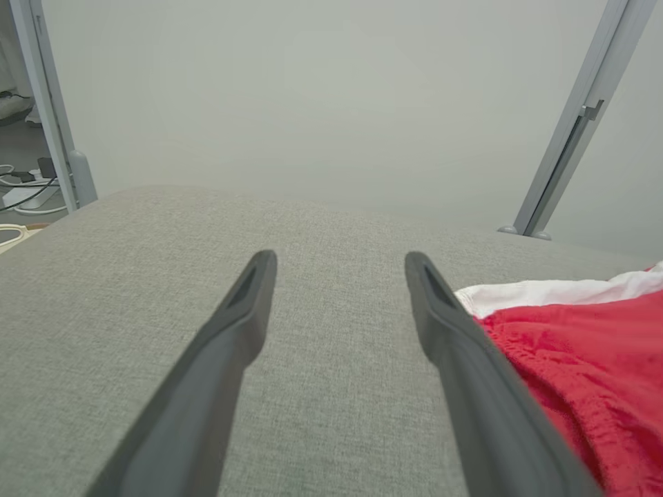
[INFO] garment pixel: (634, 373)
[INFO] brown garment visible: No
